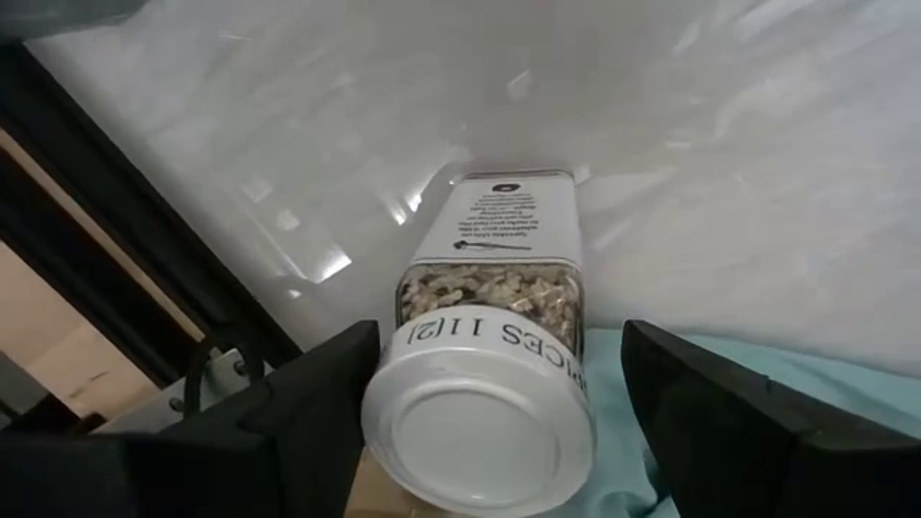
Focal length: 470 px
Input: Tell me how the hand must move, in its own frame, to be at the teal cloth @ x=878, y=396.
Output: 148 mm to the right, 52 mm down, 52 mm forward
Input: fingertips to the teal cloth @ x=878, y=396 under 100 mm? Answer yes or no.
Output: no
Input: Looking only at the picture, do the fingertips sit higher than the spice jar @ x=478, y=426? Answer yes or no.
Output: yes
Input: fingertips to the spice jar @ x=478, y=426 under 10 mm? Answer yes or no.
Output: no
